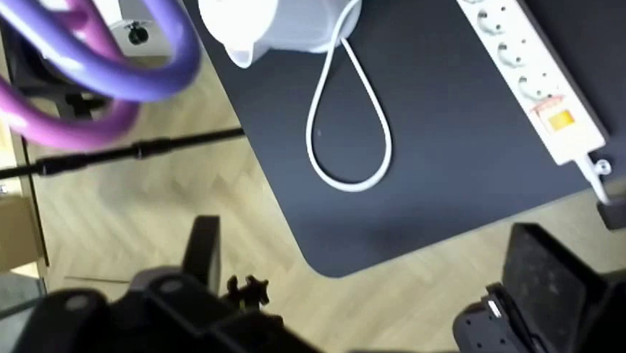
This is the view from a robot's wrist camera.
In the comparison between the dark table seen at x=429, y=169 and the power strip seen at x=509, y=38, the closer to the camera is the power strip.
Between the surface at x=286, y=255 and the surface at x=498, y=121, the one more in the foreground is the surface at x=498, y=121.
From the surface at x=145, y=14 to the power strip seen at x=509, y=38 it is 1022 millimeters.
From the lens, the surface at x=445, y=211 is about 700 millimeters away.
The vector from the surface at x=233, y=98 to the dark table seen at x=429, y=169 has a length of 343 millimeters.
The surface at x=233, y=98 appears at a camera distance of 861 millimeters.
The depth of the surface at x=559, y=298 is 138 millimeters.
